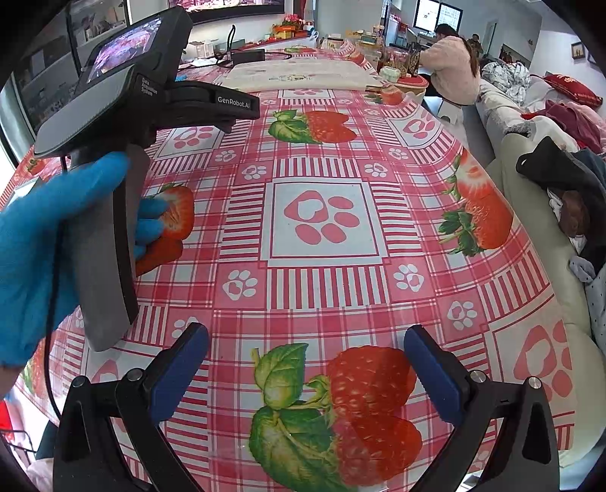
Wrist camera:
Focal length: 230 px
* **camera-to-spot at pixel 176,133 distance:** 26.2 cm
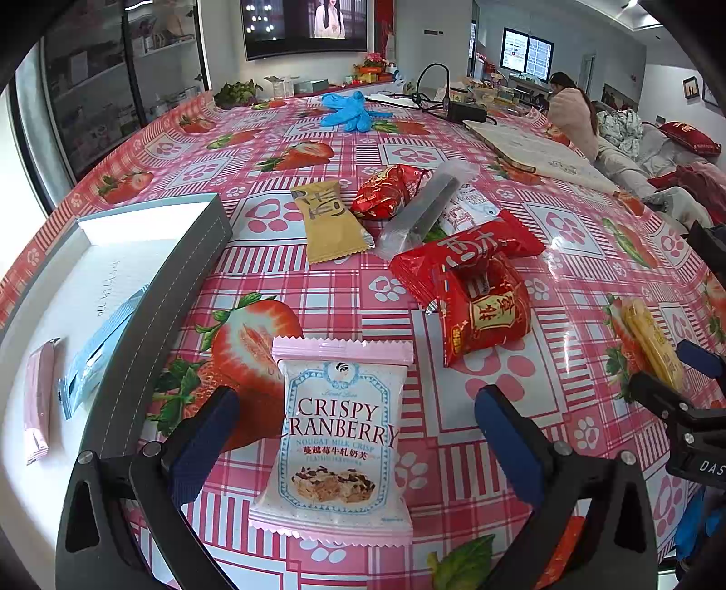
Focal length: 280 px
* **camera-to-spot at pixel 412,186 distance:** 16.8 cm
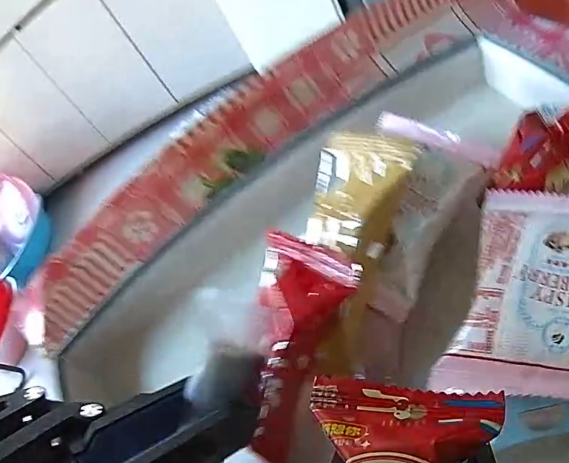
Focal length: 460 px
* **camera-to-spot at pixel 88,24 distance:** 116.8 cm
